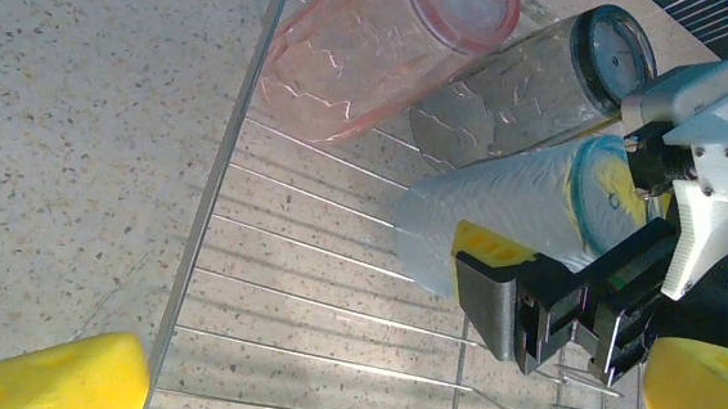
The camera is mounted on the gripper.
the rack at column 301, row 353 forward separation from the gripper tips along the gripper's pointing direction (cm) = 15.7
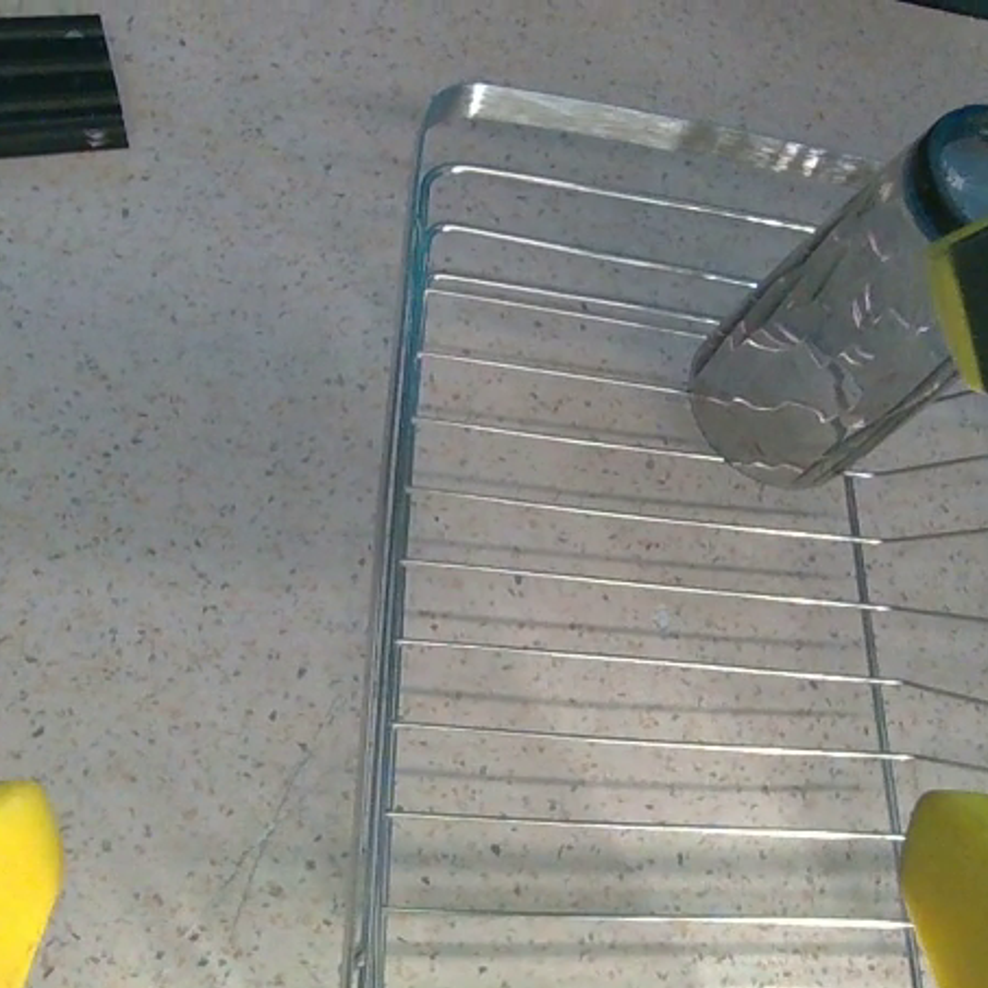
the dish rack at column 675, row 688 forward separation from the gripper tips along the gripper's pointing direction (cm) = 21.4
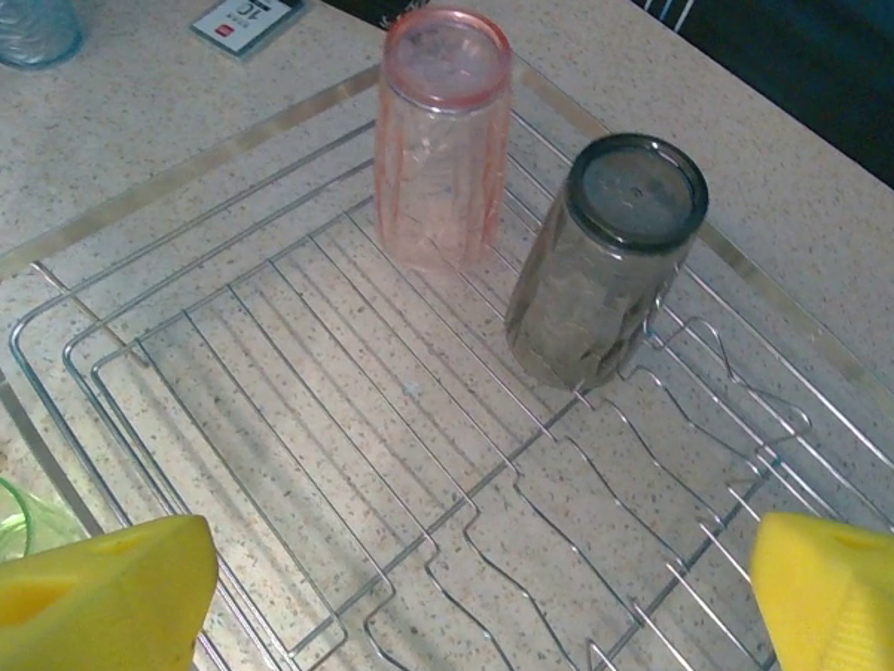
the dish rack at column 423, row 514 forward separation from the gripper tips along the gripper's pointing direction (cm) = 18.9
